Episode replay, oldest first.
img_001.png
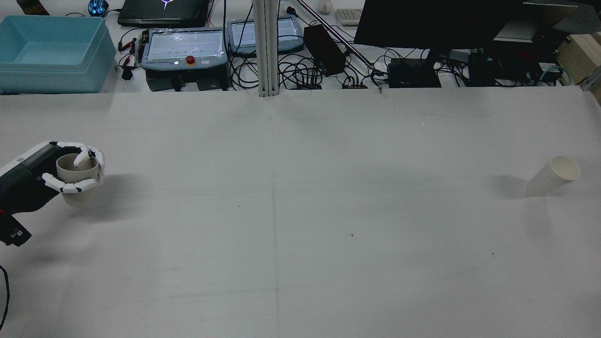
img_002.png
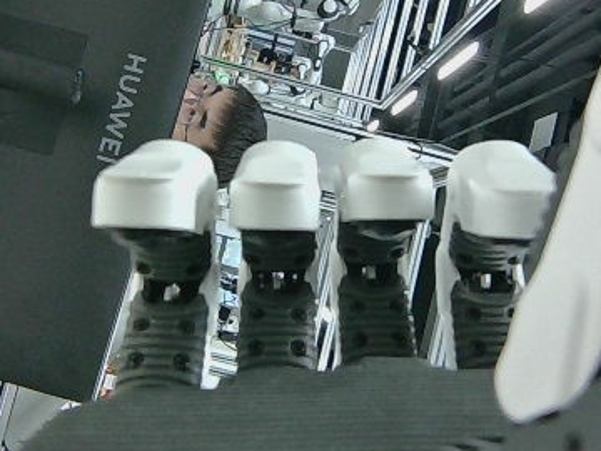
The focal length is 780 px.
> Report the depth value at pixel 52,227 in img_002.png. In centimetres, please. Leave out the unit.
70.7
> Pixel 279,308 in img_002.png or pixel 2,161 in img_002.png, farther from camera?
pixel 2,161 in img_002.png
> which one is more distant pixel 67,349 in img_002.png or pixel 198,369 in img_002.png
pixel 67,349 in img_002.png
